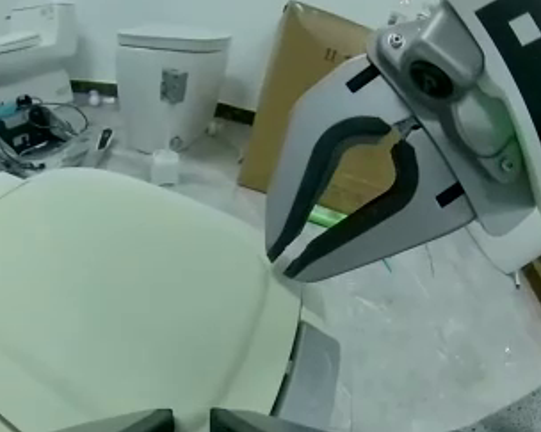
1. What distance is the surface at (383, 313) from the camera at, in m? Reply in plain English.
The surface at (383, 313) sits about 0.818 metres away.
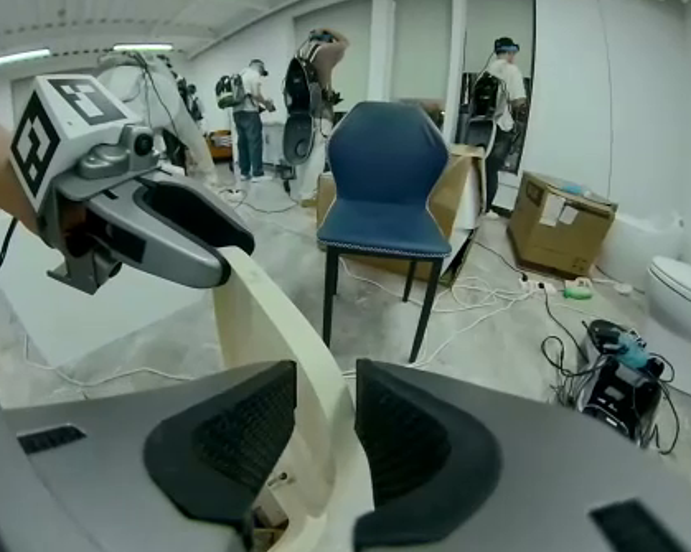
2. What distance is the surface at (497, 200) from the camera at, in m? Reply in plain English.
The surface at (497, 200) sits about 2.415 metres away.
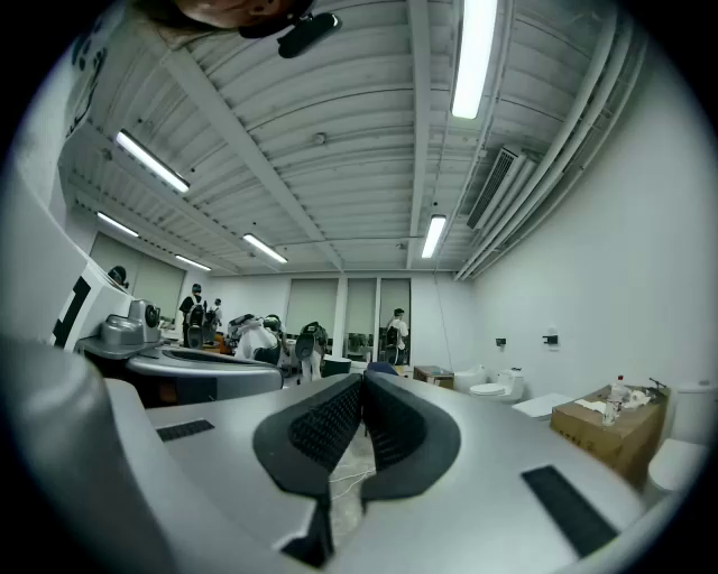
3. What distance is the surface at (268, 305) from the camera at, in m? Reply in plain English.
The surface at (268, 305) sits about 4.452 metres away.
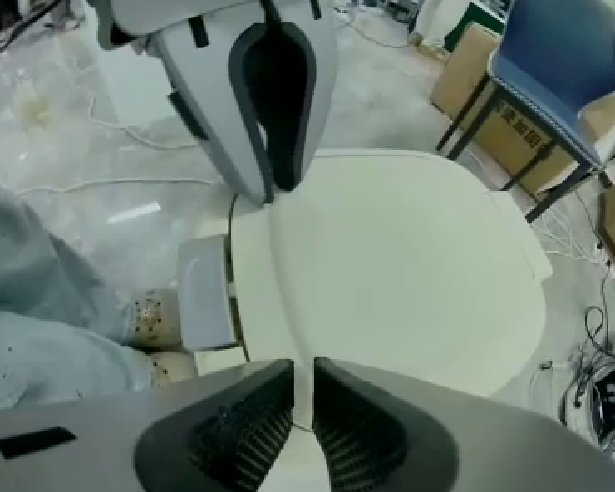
4. What distance is the surface at (461, 316) from the camera at, in m? Reply in plain English.
The surface at (461, 316) sits about 0.145 metres away.
